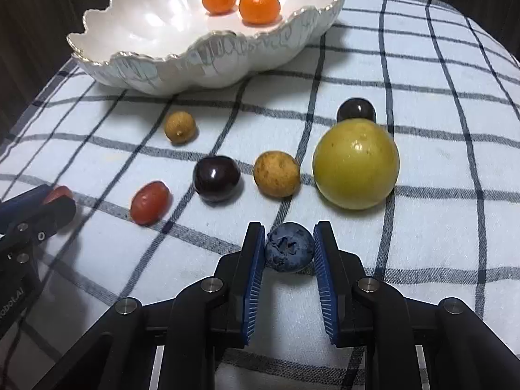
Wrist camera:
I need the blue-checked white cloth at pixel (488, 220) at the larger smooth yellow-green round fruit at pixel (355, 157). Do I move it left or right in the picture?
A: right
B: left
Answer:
B
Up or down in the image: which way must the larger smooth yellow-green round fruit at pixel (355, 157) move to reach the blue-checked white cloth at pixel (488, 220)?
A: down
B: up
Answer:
A
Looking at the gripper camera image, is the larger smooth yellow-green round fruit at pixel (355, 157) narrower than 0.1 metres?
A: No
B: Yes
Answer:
B
